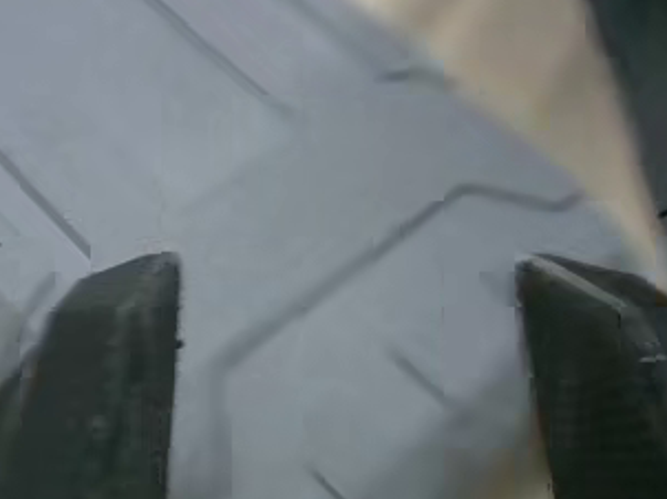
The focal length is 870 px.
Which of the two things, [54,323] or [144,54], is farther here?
[144,54]

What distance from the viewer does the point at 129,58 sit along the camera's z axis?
162 millimetres

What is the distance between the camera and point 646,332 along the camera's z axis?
0.239 feet

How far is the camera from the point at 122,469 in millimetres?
64

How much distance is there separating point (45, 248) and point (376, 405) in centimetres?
5.4

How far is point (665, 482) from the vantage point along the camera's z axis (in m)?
0.063

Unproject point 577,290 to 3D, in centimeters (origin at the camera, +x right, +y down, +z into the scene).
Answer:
(2.4, 0.4, 8.6)

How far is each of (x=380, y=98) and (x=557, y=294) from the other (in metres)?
0.084

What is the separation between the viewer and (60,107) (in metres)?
0.149

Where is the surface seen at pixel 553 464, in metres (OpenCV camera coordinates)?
(0.022, 0.022, 0.087)

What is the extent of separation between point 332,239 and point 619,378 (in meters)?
0.076

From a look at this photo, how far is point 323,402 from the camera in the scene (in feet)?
0.402

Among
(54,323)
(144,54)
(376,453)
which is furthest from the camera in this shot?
(144,54)

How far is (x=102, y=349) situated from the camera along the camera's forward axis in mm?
70

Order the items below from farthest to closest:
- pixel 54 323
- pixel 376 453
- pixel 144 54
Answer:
pixel 144 54 > pixel 376 453 > pixel 54 323

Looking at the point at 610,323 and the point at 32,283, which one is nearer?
the point at 610,323

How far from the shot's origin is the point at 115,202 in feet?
0.449

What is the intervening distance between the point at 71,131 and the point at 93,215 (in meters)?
0.020

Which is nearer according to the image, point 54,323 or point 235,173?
point 54,323

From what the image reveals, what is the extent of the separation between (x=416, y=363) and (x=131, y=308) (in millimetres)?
63

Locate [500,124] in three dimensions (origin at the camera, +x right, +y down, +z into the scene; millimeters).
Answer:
(32, -24, 173)

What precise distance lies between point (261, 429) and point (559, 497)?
1.82 inches

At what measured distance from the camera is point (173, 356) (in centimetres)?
9.3
